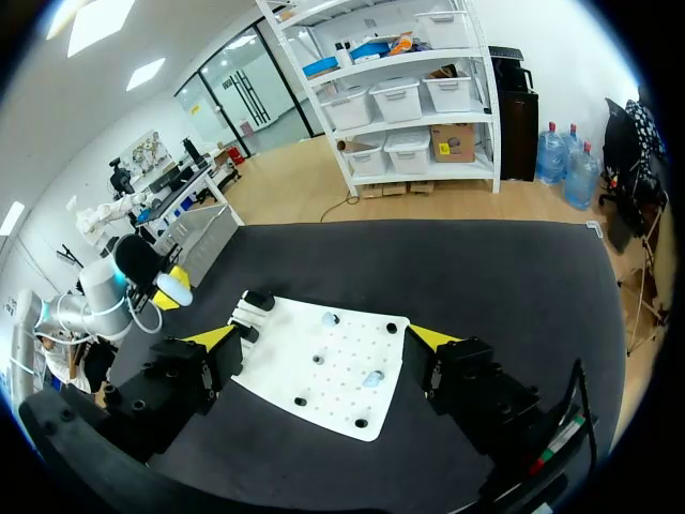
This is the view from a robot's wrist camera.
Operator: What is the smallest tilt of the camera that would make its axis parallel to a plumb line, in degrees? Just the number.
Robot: 45
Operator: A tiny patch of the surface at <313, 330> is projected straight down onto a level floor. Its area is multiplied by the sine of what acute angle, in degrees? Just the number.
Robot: 89
